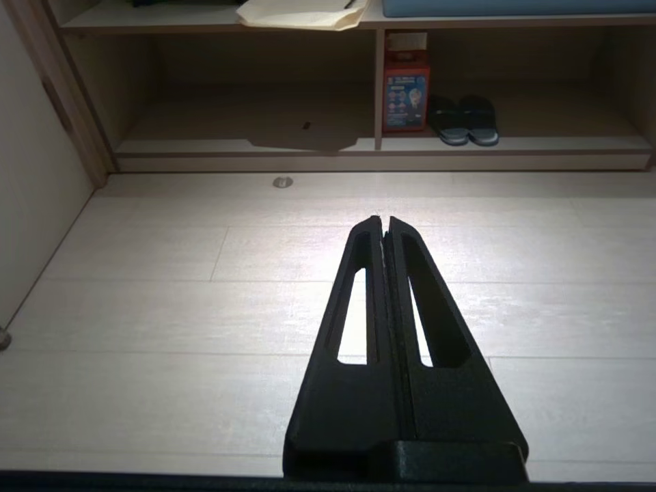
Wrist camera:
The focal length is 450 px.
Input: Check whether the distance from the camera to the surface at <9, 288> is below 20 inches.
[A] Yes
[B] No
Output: [B]
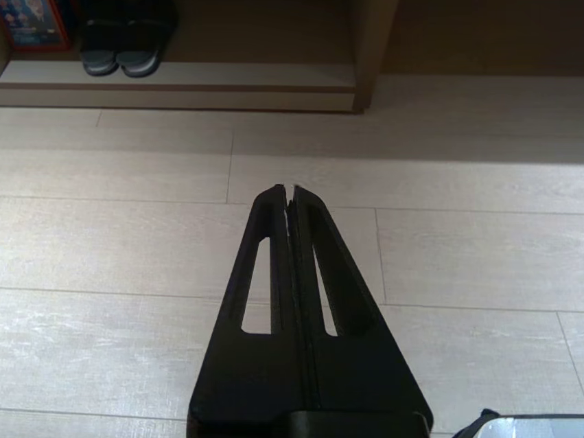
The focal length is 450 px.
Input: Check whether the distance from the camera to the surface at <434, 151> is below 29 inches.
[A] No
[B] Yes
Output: [A]
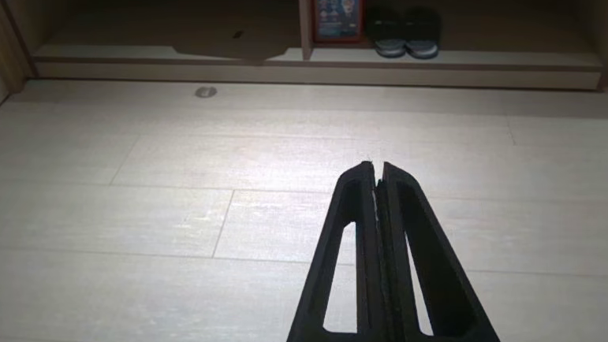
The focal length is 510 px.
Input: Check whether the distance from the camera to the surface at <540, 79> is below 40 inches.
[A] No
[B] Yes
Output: [A]
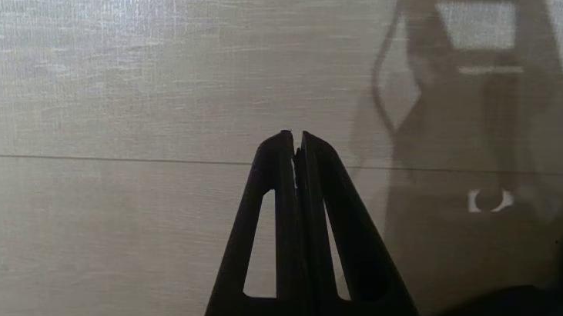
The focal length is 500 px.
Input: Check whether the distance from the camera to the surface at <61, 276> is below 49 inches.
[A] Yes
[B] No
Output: [A]
